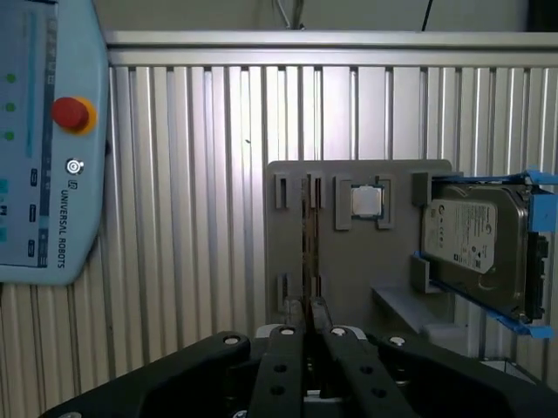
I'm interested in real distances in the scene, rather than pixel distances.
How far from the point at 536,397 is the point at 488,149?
0.382 m

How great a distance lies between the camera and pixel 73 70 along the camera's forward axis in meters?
0.330

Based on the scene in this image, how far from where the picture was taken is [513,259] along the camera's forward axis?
25.0 centimetres

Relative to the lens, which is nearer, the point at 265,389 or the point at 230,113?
the point at 265,389

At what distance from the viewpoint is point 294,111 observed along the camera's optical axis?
37.7 centimetres

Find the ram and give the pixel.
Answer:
[305, 236]

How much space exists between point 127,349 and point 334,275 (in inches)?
9.91

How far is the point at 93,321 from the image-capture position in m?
0.388

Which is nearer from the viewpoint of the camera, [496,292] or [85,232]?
[496,292]

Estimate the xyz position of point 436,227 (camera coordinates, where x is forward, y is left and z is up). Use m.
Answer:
(0.351, -0.160, -0.015)

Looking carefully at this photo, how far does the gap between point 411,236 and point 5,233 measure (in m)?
0.427

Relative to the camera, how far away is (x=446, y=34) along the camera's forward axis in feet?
1.224

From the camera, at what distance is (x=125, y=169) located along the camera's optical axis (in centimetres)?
37.3

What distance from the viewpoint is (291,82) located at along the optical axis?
0.374 m

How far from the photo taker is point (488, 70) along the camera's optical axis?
382 millimetres

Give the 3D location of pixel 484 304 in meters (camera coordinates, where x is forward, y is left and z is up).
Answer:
(0.285, -0.171, -0.076)

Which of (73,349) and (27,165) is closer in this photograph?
(27,165)

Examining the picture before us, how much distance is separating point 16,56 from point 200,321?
12.91 inches
